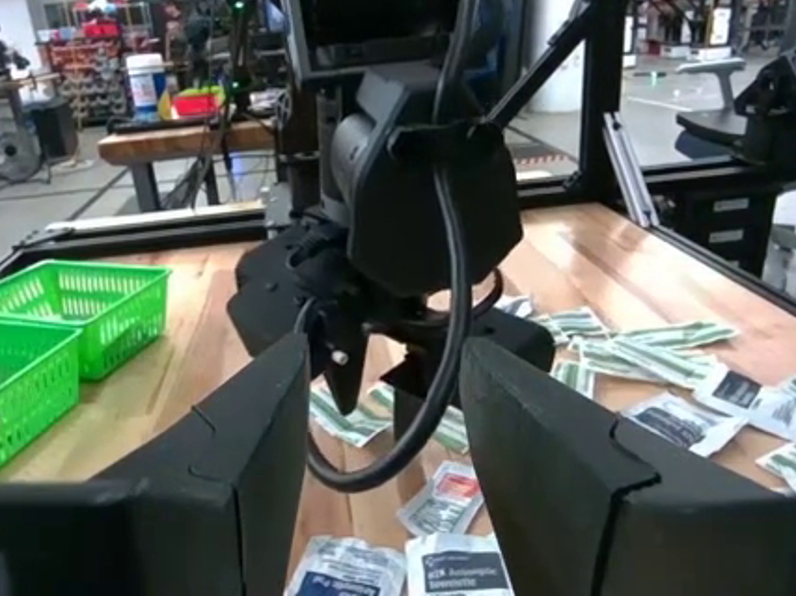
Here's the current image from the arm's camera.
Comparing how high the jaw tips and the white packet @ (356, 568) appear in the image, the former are higher.
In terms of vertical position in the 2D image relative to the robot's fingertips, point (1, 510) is further down.
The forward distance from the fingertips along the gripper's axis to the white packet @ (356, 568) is 0.127 metres.
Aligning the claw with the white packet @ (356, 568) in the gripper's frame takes 0.003 metres left and 0.181 metres down.
